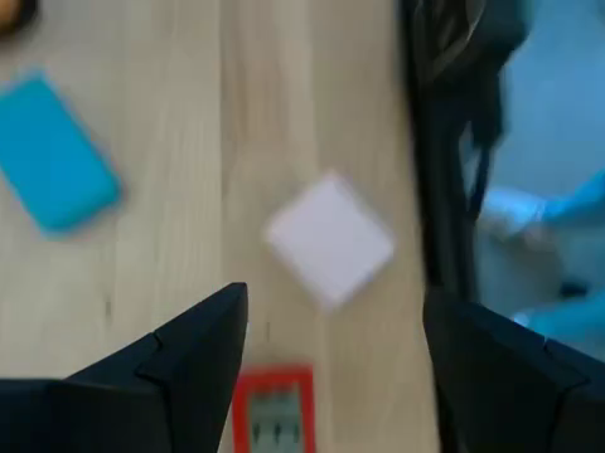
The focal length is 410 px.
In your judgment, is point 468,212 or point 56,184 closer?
point 56,184

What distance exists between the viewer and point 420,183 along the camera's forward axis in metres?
0.21

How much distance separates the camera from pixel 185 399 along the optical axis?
6.5cm

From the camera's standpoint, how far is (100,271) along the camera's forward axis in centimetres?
17.5

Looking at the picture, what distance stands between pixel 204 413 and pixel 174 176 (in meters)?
0.13

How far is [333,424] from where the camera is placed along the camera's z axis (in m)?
0.18

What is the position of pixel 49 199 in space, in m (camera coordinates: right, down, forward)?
(-0.102, -0.011, 0.163)

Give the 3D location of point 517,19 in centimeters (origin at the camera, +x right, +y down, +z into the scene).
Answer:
(8.7, -8.4, 16.6)

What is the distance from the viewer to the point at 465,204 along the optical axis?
0.20 meters

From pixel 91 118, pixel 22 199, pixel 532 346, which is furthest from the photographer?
pixel 91 118

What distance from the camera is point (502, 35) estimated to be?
0.552 ft

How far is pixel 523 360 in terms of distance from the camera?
6.6 cm

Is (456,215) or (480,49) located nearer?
(480,49)

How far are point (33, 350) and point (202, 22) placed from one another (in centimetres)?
17.0

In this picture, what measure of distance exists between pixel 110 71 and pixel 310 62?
98 mm

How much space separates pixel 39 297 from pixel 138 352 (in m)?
0.13

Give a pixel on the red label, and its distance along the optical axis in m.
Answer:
[274, 405], 0.166 m

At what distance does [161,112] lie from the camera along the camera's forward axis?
0.19 m
